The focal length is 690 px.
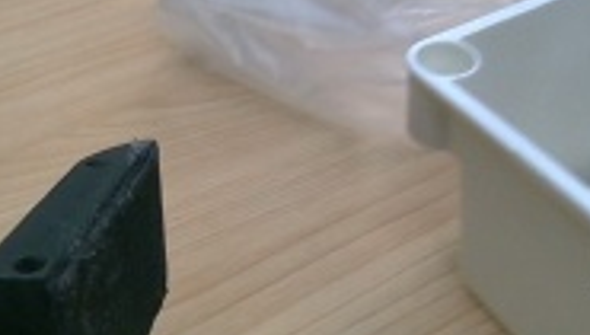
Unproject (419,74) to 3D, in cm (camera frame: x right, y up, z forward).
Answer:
(3.2, 2.4, 17.6)

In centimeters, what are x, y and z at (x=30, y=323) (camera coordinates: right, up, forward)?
(-2.6, -1.5, 6.9)

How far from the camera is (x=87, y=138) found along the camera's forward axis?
0.289 meters

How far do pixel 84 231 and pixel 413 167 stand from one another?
0.200 m

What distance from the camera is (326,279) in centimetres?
22.9

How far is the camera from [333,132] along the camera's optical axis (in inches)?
11.13

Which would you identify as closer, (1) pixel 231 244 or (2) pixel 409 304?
(2) pixel 409 304

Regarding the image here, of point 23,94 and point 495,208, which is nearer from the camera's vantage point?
point 495,208

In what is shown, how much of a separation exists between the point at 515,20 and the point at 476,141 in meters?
0.048

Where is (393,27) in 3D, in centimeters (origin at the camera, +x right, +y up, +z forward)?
(2.8, 4.0, 19.5)

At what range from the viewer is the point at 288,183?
0.865 ft

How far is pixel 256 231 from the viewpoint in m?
0.247

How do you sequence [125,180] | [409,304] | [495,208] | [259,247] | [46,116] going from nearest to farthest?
[125,180] → [495,208] → [409,304] → [259,247] → [46,116]

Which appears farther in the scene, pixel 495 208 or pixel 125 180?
pixel 495 208

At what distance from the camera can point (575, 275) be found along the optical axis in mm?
162

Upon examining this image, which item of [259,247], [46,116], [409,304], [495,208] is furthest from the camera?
[46,116]

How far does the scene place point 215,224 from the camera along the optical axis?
0.823 feet

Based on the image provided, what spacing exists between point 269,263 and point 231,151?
0.060 metres

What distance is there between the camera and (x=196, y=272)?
0.236 meters

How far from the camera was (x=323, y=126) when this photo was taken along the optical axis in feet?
0.936

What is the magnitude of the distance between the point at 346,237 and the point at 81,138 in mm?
122

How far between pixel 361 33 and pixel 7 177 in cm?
15.9

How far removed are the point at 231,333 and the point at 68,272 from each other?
6.02 inches
